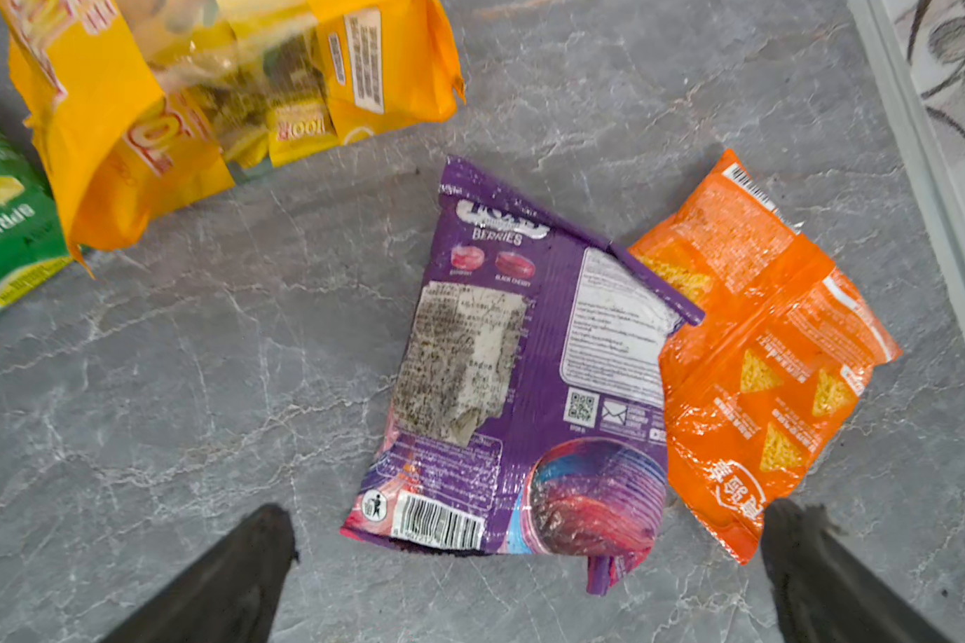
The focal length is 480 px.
(1) If the robot picked up the yellow-orange packet at (198,40) and carried it to the orange packet at (773,367), would that object end up farther from the camera or closer to it than where it started?
Solution: farther
(2) Can you say whether the orange packet at (773,367) must move left to come in line with the gripper, which is not moving? (Y/N)
Solution: Y
(3) gripper goes 20 cm forward, fingertips short of the purple packet at (525,381)? (Y/N)
Solution: N
(4) left or right: which way must the yellow-orange packet at (198,40) shift to be centred horizontally in the frame?
Solution: right
(5) Could you check if the purple packet at (525,381) is to the left or right of the yellow-orange packet at (198,40) in this image?
Solution: right
(6) As the frame is displayed, does the yellow-orange packet at (198,40) sit down or up from the purple packet at (525,381)?
Solution: up
